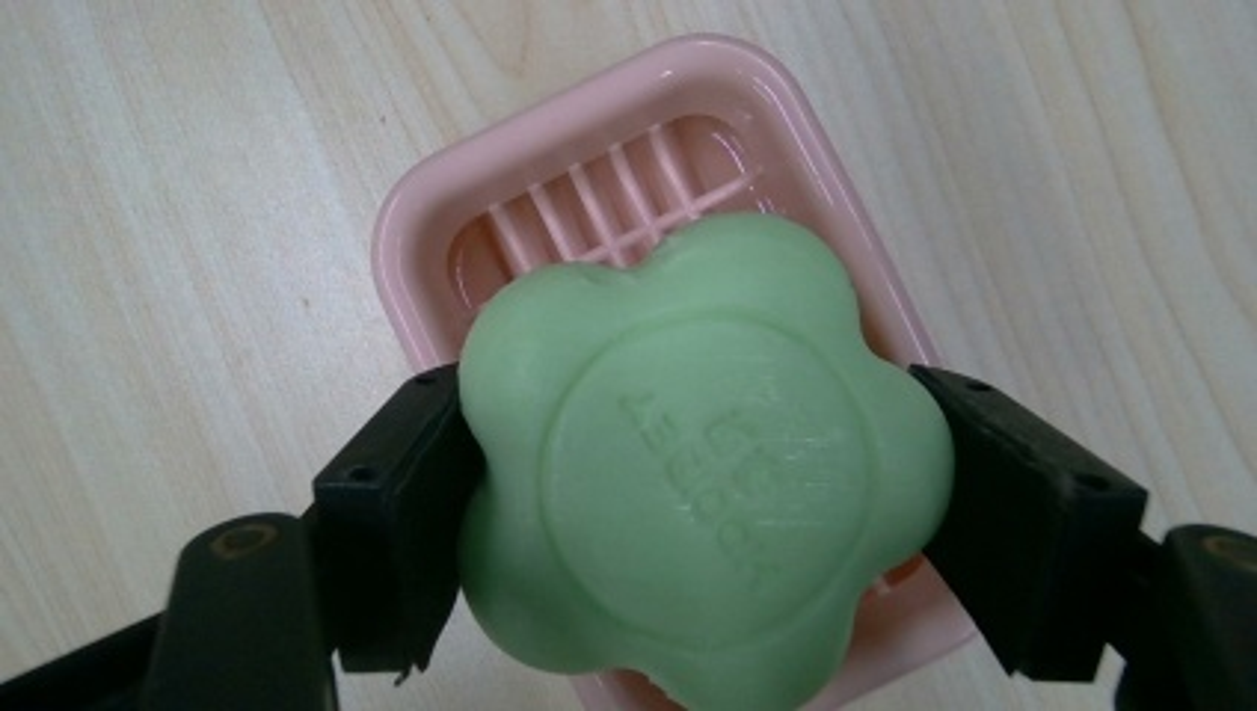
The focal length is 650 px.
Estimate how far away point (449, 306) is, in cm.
11.8
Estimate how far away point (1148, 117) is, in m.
0.14
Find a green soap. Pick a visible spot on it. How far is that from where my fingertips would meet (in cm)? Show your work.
Where the fingertips would meet: at (678, 392), depth: about 11.2 cm
Green soap: at (718, 451), depth: about 6.8 cm
Forward = object depth - fingertip depth = 6.8 - 11.2 = -4.4 cm
Right of the fingertips: about 0.1 cm
Down from the fingertips: about 0.4 cm
Distance = sqrt(forward^2 + right^2 + down^2) = sqrt((-4.4)^2 + 0.1^2 + 0.4^2) = 4.4 cm
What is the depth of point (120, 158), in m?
0.14
